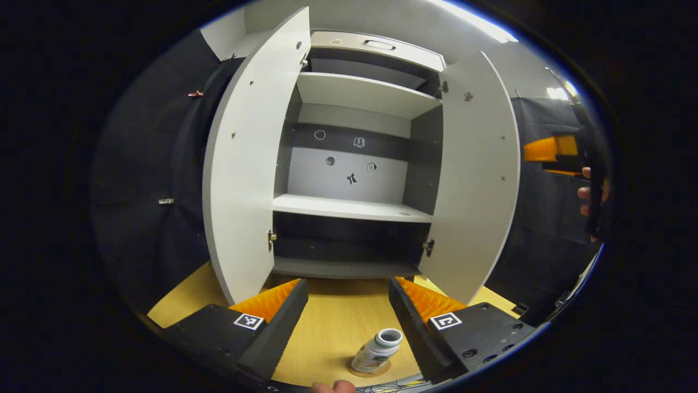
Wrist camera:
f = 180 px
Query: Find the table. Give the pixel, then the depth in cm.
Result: (338, 321), 38 centimeters
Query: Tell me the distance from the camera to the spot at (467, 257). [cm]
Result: 32
